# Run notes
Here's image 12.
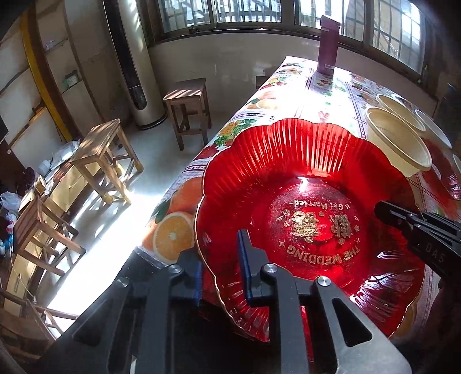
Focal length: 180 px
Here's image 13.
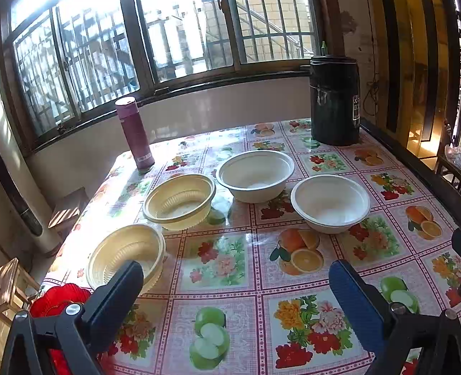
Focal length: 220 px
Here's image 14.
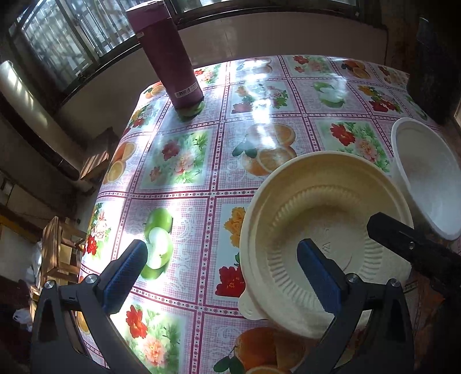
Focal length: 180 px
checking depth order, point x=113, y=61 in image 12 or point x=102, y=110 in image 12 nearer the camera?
point x=113, y=61 in image 12

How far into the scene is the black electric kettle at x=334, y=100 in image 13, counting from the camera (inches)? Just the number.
19.8

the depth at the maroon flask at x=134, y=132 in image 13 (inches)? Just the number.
23.8

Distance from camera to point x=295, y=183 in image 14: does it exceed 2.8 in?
yep

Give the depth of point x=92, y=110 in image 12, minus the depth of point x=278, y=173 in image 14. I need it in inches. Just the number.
43.7

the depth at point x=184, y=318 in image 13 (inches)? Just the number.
9.9

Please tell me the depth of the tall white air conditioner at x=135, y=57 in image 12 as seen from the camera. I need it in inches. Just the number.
44.3

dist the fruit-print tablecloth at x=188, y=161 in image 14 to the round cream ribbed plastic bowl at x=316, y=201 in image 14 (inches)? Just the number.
6.6

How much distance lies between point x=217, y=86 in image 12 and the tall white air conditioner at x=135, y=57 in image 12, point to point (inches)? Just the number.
32.7

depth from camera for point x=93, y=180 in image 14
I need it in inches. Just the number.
36.9

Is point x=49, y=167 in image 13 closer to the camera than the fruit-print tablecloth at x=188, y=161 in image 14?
nope

